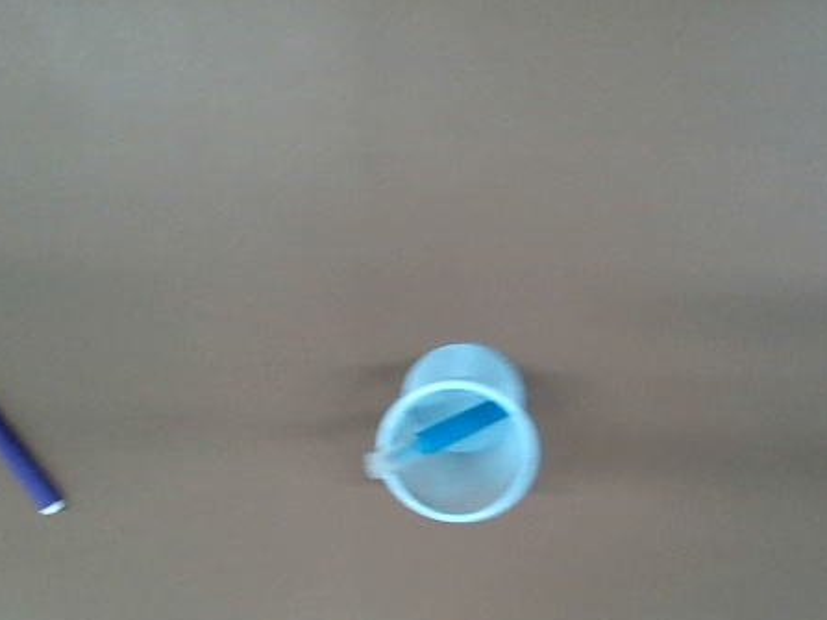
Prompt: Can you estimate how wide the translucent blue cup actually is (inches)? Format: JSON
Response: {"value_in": 3.6}

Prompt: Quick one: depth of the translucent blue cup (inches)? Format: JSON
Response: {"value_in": 19.9}

